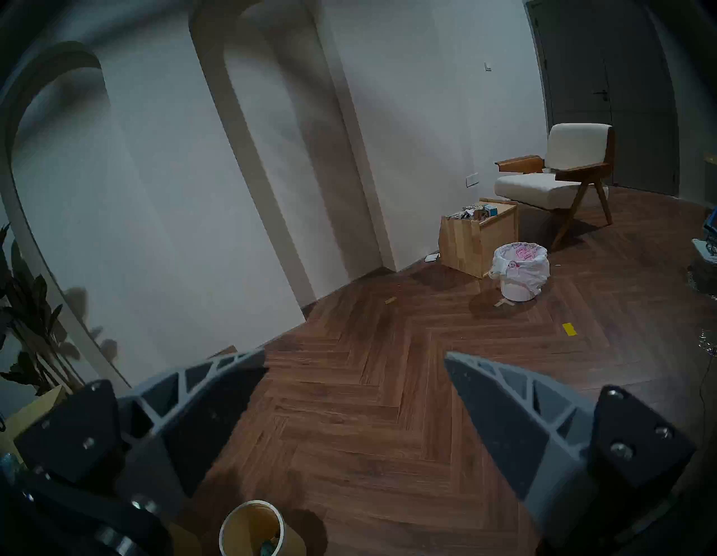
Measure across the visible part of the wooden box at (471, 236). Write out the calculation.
Actual size ≈ 51.1 cm
Endpoints: (439, 233), (516, 241)
Apparent size = sqrt((516 - 439)^2 + (241 - 233)^2) = 77 px
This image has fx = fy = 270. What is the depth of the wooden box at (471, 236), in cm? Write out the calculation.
Depth = focal length * actual size / apparent size = 270 * 51.1 / 77 = 179.2 cm
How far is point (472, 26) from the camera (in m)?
2.057
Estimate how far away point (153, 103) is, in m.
1.138
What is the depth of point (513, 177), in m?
2.044
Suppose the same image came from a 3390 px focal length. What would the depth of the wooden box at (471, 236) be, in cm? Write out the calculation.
Depth = focal length * actual size / apparent size = 3390 * 51.1 / 77 = 2249.7 cm
